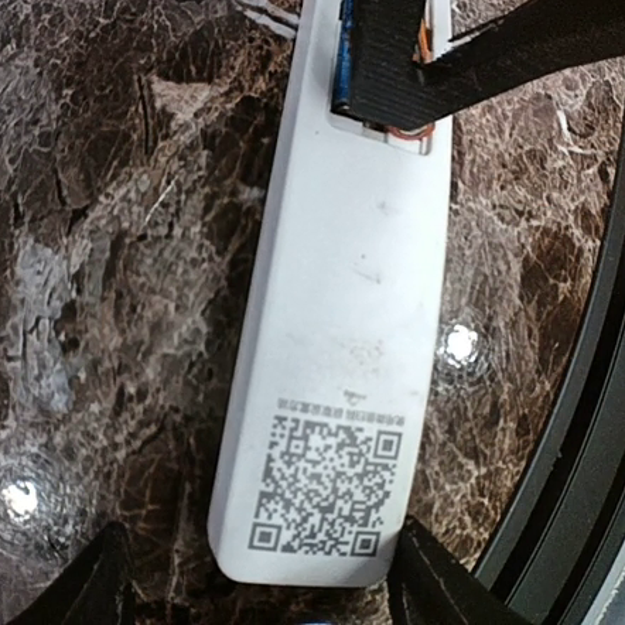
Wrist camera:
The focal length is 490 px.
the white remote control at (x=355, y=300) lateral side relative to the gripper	Right.
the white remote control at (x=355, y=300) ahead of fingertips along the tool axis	16 millimetres.
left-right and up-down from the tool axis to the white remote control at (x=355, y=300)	Right: 16 millimetres, up: 50 millimetres.
